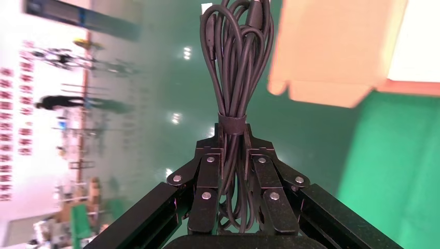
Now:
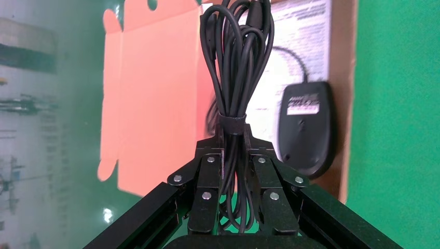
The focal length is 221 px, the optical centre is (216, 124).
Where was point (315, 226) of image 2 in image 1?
on the gripper
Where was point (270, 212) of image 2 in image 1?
on the gripper
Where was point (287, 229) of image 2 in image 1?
on the gripper
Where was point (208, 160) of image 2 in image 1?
on the gripper
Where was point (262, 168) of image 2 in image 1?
on the gripper
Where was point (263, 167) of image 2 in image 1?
on the gripper
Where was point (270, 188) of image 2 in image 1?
on the gripper
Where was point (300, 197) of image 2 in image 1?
on the gripper
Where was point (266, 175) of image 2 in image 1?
on the gripper
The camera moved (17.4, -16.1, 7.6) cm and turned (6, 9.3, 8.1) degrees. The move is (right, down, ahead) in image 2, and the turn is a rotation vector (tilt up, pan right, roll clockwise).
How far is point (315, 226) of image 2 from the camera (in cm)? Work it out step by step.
Same point in image 1: it moves with the camera, so can't triangulate
Depth ≈ 9.6 cm
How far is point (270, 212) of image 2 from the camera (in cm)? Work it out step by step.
Same point in image 1: it moves with the camera, so can't triangulate
Depth ≈ 8.5 cm
